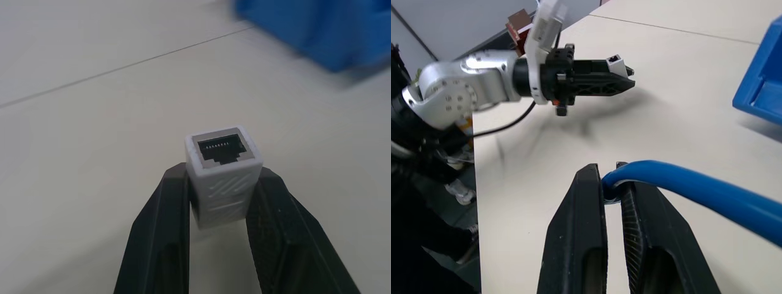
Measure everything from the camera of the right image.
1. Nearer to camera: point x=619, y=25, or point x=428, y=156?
Point x=428, y=156.
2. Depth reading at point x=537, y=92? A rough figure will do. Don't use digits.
Twenty-eight centimetres.
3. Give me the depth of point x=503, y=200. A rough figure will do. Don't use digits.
Twenty-nine centimetres.
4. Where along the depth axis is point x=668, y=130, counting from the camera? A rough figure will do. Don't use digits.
Twenty-seven centimetres.
